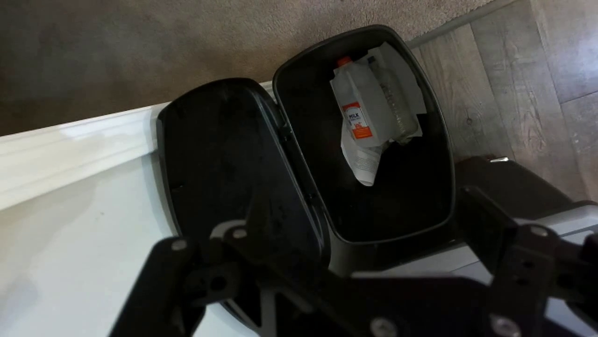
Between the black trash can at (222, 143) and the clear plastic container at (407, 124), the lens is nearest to the black trash can.
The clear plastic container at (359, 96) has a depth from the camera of 891 millimetres.
